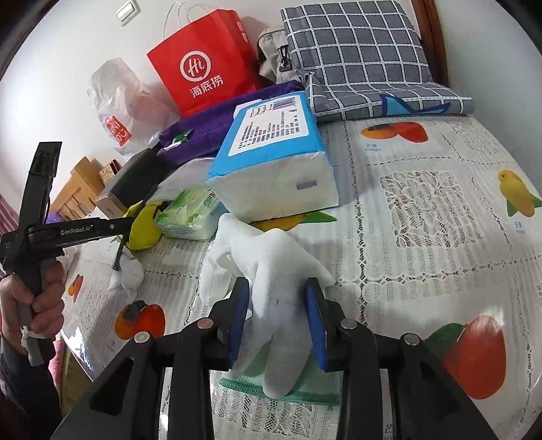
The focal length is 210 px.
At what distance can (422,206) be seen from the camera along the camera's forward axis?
0.131 meters

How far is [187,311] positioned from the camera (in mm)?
145

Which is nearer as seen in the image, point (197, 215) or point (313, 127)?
point (313, 127)

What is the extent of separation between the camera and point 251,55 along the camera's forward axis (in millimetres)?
418

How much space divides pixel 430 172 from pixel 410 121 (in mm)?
112

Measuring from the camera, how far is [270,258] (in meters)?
0.101

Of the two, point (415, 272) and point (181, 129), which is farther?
point (181, 129)

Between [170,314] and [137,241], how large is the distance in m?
0.102

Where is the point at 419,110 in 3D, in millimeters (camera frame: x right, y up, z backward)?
(203, 155, -212)

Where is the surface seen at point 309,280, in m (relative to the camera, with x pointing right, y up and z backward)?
(0.020, -0.032, -0.106)

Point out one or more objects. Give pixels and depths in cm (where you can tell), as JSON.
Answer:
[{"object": "green cloth", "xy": [251, 381], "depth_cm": 9.3}, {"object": "checked cushion", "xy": [358, 54]}, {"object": "fruit-print tablecloth", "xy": [428, 208], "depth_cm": 12.8}, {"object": "white knit glove", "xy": [272, 281], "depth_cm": 9.7}]

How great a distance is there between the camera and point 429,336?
0.256 ft

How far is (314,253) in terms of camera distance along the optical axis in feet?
0.464

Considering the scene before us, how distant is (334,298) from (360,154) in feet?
0.485

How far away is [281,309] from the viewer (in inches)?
3.80

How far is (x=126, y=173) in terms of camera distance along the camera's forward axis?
0.899ft

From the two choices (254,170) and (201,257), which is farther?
(201,257)

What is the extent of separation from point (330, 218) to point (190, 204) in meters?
0.127
